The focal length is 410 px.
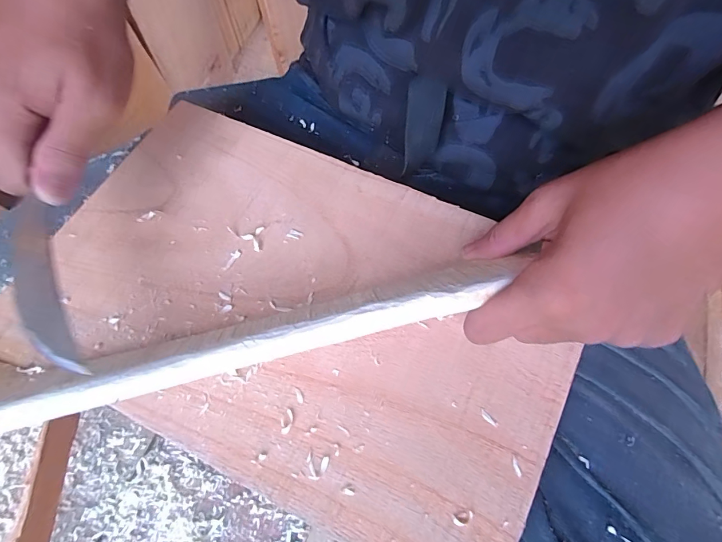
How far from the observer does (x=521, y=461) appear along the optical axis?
0.20 metres

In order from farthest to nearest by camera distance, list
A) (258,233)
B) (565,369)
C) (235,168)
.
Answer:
(235,168) > (258,233) > (565,369)

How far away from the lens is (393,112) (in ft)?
1.02

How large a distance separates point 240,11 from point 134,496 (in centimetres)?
67.4

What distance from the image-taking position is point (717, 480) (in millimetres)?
199

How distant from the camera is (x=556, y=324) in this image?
17.7cm

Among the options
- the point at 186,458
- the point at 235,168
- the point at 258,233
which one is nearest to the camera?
the point at 258,233

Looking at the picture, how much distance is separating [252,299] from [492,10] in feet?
0.65

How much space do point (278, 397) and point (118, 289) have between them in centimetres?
12.3

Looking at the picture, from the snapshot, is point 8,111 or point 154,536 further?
point 154,536

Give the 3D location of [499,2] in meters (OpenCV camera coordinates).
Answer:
(0.067, -0.127, 0.205)

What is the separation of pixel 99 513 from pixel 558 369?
424mm

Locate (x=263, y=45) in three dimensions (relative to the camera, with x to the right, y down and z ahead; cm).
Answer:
(-15.0, -34.5, 67.4)

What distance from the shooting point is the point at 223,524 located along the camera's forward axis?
0.38m

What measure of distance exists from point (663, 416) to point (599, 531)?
7.5cm

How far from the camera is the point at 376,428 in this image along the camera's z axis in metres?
0.21

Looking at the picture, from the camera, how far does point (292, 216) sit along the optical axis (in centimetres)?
27.8

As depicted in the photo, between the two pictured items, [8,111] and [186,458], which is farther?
[186,458]

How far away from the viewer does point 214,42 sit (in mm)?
604

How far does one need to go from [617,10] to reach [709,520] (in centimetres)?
24.1

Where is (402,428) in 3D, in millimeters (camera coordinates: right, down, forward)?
(22, 83, 210)

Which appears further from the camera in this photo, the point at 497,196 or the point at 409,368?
the point at 497,196

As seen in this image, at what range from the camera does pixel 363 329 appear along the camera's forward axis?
20.2 centimetres
